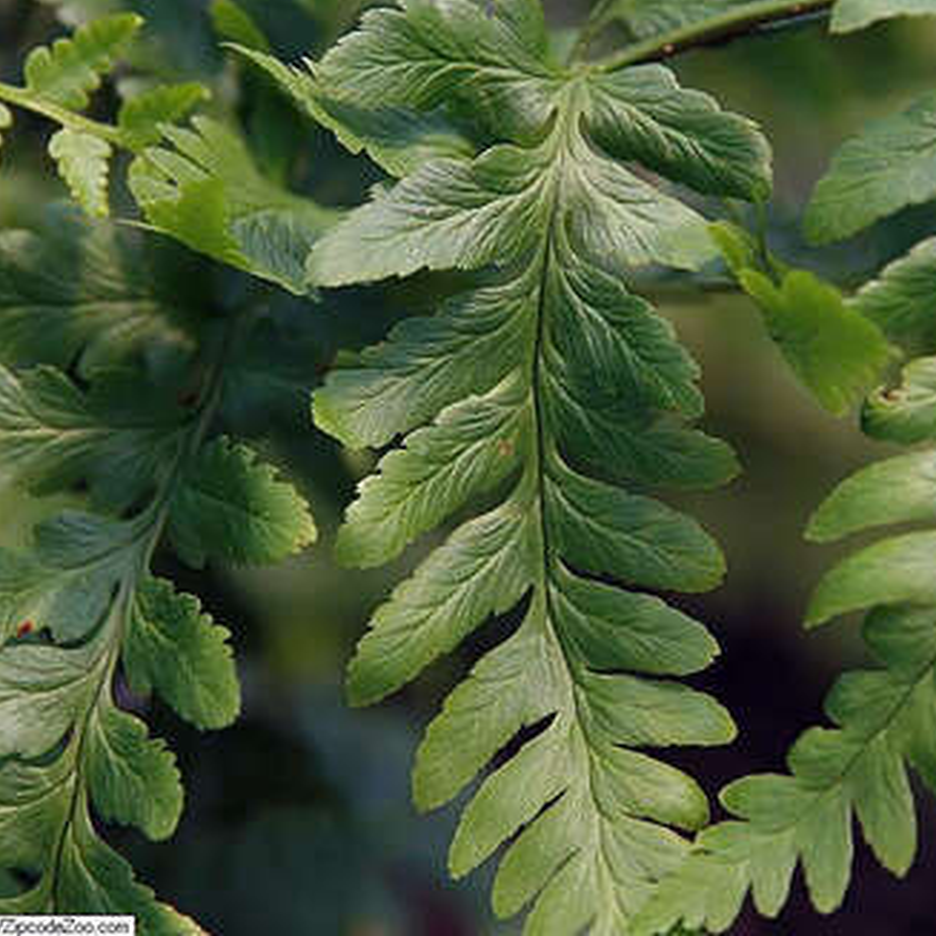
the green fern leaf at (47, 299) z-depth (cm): 38.7
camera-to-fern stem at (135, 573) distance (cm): 36.1
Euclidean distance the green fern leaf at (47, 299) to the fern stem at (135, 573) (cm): 5.4
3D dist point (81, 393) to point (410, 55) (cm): 8.1
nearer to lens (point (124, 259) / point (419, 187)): point (419, 187)
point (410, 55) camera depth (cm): 34.2
